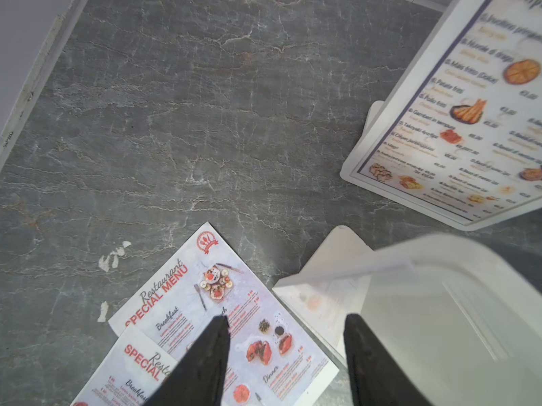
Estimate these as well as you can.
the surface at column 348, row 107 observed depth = 287 mm.
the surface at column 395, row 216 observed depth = 268 mm.
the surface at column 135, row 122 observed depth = 282 mm.
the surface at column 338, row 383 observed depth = 242 mm.
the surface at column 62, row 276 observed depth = 258 mm.
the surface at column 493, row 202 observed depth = 211 mm.
